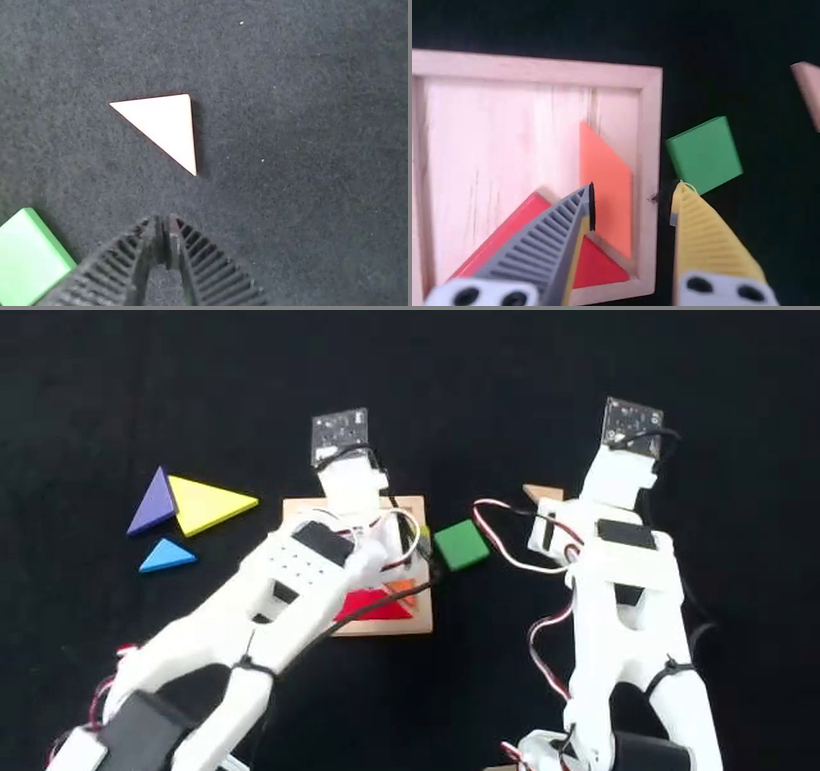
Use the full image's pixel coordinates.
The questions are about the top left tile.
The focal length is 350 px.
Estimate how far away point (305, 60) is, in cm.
15.8
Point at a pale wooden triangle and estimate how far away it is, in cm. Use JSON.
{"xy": [163, 126], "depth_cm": 16.1}
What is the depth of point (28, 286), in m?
0.157
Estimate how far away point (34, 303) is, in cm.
16.0
